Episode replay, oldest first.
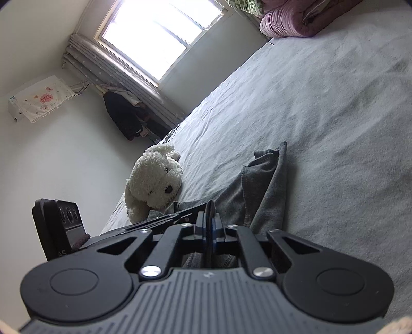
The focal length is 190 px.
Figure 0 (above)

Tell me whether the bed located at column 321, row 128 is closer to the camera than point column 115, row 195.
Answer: Yes
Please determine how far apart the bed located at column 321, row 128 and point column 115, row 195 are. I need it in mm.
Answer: 2128 mm
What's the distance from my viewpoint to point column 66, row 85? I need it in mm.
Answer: 1859 mm
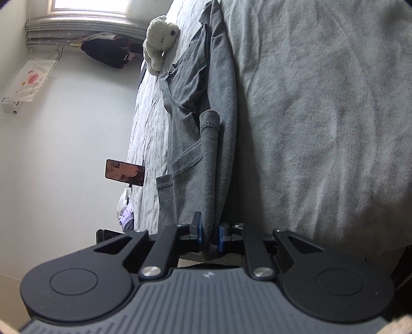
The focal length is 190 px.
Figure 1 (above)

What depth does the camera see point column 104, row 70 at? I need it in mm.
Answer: 2121 mm
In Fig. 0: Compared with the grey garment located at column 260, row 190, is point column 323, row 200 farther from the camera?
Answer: No
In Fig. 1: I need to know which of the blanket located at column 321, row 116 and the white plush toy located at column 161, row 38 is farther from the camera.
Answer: The white plush toy
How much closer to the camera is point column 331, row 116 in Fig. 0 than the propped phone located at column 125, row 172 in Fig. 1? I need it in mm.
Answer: 481 mm
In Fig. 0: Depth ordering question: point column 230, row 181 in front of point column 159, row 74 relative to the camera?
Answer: Yes
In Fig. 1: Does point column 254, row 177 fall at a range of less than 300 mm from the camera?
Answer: Yes
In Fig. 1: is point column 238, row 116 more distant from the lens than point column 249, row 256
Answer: Yes
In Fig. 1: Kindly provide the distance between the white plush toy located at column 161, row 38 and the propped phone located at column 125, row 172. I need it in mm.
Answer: 511 mm
